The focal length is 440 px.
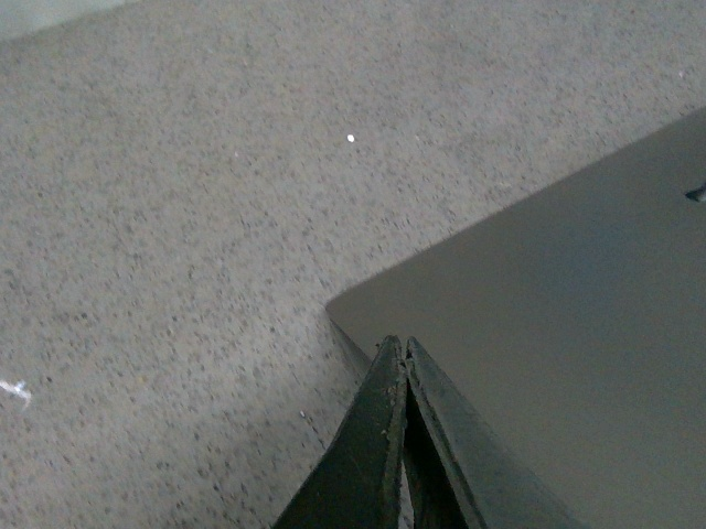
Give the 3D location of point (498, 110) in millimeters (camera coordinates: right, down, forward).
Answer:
(100, -109, 301)

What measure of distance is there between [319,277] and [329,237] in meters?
0.026

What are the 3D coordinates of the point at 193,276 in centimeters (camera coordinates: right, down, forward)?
(-8.7, 0.4, 24.1)

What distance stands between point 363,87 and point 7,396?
282 millimetres

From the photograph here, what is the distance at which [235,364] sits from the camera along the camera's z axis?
21.5 cm

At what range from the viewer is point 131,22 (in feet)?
1.213

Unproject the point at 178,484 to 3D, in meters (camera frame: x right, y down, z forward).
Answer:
(-0.076, 0.093, 0.189)

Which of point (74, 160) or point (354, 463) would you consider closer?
point (354, 463)

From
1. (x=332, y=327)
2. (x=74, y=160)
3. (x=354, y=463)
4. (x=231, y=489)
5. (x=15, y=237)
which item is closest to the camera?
(x=354, y=463)

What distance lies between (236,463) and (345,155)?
189mm

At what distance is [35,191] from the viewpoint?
0.908 feet

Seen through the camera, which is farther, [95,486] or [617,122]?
[617,122]

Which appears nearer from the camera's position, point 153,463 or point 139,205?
point 153,463

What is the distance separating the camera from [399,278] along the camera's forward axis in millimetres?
230

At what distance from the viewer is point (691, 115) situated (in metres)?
0.280

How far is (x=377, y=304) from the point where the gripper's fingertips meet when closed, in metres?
0.119

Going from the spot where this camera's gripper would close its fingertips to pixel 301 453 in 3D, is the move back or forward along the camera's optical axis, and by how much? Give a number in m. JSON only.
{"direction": "forward", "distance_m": 0.092}

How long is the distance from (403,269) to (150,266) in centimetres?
14.0

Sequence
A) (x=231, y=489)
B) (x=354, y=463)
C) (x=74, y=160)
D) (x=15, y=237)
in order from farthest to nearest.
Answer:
1. (x=74, y=160)
2. (x=15, y=237)
3. (x=231, y=489)
4. (x=354, y=463)

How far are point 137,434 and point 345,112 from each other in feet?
0.760

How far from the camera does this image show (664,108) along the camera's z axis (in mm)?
296

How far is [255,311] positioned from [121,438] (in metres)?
0.083

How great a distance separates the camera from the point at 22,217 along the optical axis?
10.48 inches

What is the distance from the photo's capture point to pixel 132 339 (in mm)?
223

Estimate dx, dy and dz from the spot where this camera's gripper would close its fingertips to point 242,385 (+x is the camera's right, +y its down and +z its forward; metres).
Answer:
(-0.063, 0.037, 0.108)

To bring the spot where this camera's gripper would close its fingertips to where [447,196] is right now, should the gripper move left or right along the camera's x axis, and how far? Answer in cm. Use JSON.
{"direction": "right", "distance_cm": 4.7}

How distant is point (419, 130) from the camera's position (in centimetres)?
29.4
